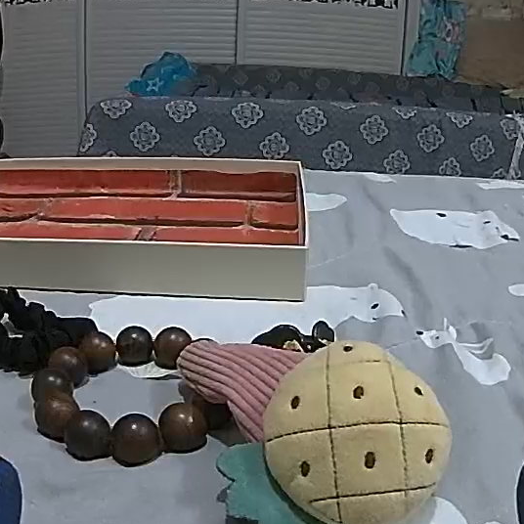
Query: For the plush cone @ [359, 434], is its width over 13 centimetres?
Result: no
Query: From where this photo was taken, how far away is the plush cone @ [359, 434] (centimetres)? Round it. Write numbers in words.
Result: eighteen centimetres
